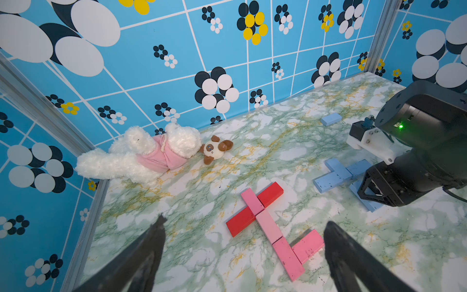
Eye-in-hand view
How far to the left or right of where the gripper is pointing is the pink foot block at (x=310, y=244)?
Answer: Something like 13.3 centimetres right.
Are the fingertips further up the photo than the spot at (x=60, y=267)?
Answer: Yes.
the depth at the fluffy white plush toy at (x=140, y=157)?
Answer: The camera is 40.4 centimetres from the fluffy white plush toy at (x=140, y=157).
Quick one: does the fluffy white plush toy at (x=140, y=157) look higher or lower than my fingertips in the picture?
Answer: In the picture, the fluffy white plush toy at (x=140, y=157) appears higher than the fingertips.
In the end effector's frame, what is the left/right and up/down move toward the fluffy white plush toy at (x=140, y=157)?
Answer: Aligning the claw with the fluffy white plush toy at (x=140, y=157) in the gripper's frame takes 25.0 centimetres left and 13.6 centimetres down.
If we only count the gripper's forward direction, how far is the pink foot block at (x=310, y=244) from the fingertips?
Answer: Around 13.2 centimetres forward.
